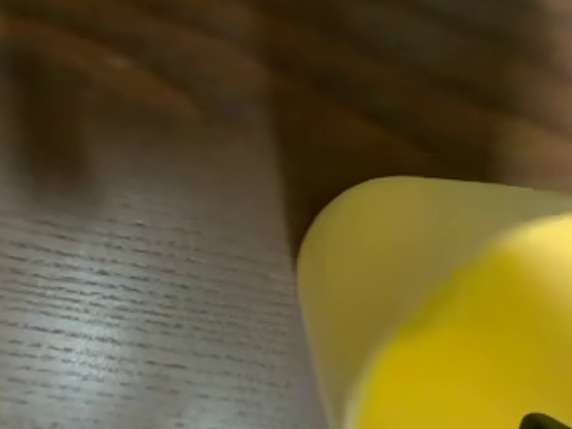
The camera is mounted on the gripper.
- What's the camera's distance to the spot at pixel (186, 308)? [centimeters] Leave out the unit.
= 17.2
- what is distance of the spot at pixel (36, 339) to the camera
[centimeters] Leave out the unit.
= 16.3
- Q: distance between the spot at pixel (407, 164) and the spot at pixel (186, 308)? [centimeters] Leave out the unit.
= 8.2
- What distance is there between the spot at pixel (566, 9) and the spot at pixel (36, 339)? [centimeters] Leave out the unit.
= 18.9
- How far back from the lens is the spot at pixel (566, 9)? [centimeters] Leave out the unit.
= 17.7
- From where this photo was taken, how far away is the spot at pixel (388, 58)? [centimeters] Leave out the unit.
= 16.8
